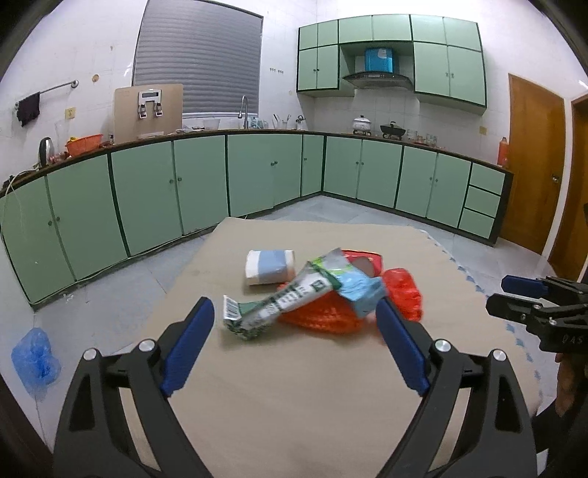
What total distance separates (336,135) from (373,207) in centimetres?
93.8

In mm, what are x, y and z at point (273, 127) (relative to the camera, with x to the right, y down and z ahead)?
(-264, -1368, 2470)

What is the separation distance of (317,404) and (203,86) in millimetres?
2350

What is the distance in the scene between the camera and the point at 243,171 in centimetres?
175.3

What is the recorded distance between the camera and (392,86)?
204.2 cm

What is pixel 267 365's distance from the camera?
21.9 cm

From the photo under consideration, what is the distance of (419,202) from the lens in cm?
204.1

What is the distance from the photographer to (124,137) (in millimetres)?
1075

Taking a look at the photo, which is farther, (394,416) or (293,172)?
(293,172)

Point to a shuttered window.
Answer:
(198,62)

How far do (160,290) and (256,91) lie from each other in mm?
2239

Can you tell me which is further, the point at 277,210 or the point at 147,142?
the point at 277,210

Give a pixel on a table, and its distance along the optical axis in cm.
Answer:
[294,386], 19.7 cm

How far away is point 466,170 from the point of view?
1599 mm

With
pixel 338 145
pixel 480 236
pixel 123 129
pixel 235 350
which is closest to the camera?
pixel 235 350

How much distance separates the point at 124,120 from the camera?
3.365ft

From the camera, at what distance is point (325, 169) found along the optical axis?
8.658ft

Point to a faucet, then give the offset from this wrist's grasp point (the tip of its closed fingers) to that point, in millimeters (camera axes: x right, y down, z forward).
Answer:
(244, 108), offset (-544, -1454, 1942)

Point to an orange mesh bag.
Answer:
(319,316)

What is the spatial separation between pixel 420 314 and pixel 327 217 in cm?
186.1

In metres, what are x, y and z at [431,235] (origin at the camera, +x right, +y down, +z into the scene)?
(1.258, -0.055, 1.817)

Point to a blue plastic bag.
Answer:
[35, 358]

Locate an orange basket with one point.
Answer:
(84, 143)
